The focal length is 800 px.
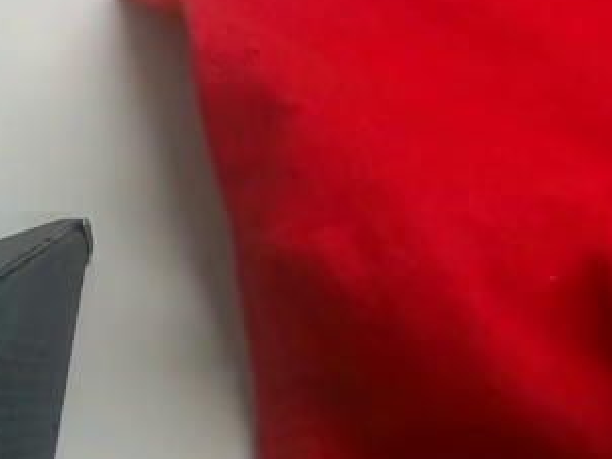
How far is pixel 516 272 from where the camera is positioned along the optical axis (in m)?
0.097

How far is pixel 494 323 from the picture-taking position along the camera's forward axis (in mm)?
92

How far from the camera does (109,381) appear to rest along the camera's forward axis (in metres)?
0.099

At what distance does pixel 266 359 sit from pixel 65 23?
6.7cm

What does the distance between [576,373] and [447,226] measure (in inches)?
0.89

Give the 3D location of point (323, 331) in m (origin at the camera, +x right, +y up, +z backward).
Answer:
(0.002, -0.010, -0.084)

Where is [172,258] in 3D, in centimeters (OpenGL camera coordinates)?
(-1.8, -0.4, -10.7)

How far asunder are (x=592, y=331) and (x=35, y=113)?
80 mm

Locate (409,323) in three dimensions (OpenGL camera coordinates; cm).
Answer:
(1.1, -1.0, -8.6)

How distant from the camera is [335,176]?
9.7cm

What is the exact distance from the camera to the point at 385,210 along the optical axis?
0.095 meters

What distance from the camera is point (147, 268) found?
0.106 metres

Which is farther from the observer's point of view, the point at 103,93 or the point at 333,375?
the point at 103,93

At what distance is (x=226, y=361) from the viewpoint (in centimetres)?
9.9

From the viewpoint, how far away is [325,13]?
13.0 centimetres

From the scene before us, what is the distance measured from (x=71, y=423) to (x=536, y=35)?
0.309ft

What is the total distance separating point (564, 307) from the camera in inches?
3.67

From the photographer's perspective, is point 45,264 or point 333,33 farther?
point 333,33

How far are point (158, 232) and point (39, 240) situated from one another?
28mm

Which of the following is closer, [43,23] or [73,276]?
[73,276]

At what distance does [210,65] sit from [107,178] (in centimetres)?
2.1
